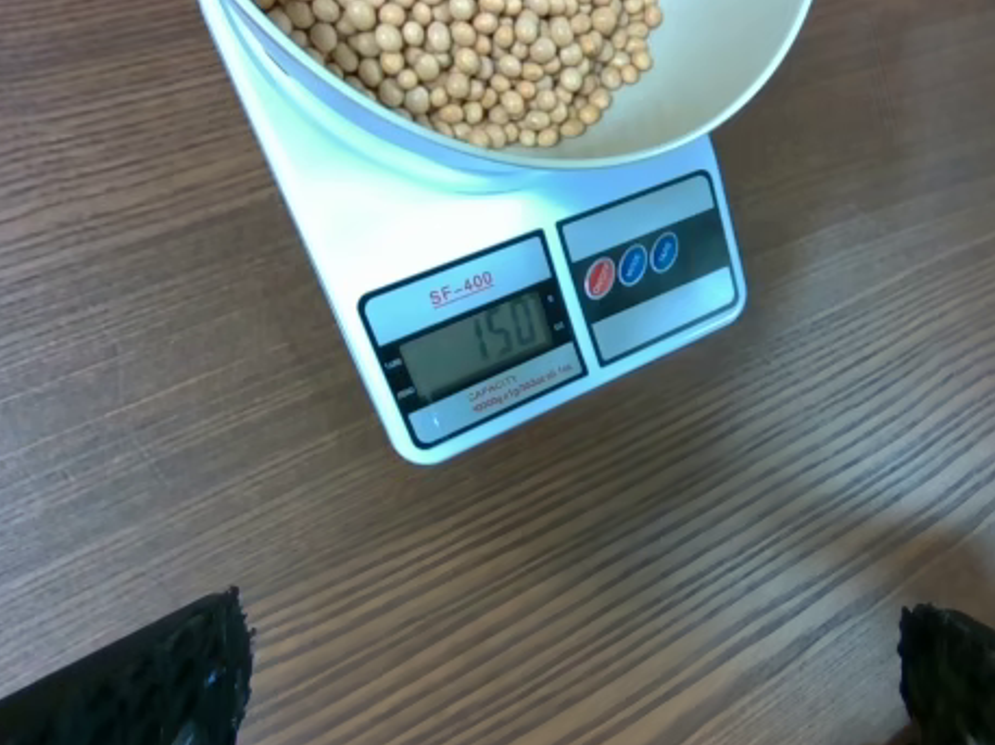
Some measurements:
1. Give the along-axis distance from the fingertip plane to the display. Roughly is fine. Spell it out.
One hundred forty-nine millimetres.
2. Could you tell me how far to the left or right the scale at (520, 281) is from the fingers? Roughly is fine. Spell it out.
Left: twenty-five millimetres.
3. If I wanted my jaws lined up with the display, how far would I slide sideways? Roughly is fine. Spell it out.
Left: forty-three millimetres.
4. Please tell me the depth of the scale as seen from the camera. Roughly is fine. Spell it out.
Two hundred forty-three millimetres.
